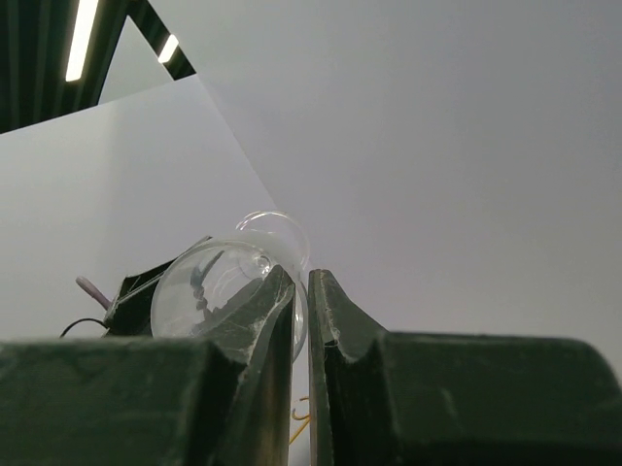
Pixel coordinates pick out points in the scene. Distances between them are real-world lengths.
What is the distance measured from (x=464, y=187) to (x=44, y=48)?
10.584 feet

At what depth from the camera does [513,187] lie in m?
0.57

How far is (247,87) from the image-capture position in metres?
0.85

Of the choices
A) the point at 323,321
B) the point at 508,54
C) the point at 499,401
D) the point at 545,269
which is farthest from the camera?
the point at 545,269

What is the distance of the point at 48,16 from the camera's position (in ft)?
8.30

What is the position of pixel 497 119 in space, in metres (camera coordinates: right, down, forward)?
(0.269, -0.157, 0.539)

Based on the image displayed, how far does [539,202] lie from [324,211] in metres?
0.45

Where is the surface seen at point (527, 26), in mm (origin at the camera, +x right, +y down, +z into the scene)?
(267, -249, 461)

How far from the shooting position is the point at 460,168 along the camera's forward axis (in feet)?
2.01

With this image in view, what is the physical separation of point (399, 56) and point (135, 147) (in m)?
0.57

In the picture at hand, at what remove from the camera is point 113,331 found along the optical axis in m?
0.24

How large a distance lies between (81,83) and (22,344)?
12.786ft

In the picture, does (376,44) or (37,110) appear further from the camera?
(37,110)

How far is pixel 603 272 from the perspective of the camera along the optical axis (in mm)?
551

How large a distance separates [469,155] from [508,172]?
2.42 inches

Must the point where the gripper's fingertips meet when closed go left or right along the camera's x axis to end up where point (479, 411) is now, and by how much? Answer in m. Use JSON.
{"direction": "right", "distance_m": 0.016}

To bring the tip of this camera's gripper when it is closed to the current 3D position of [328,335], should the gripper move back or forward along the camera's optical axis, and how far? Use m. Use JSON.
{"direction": "back", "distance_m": 0.067}

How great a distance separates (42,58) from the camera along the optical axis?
2.76 metres

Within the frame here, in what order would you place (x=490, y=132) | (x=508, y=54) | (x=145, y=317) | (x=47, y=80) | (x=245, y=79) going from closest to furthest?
1. (x=145, y=317)
2. (x=508, y=54)
3. (x=490, y=132)
4. (x=245, y=79)
5. (x=47, y=80)

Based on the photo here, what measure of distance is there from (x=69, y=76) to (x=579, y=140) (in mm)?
3620

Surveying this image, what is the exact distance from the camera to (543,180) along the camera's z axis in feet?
1.78

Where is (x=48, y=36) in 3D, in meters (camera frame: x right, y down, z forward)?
(-1.826, -1.360, 2.647)

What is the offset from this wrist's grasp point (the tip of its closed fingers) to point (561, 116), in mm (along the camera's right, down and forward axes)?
(329, -166, 339)

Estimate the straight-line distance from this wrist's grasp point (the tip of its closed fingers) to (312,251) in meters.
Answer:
0.84

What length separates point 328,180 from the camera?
82.1cm

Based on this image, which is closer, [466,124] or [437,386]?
[437,386]

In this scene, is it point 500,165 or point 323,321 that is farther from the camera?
point 500,165
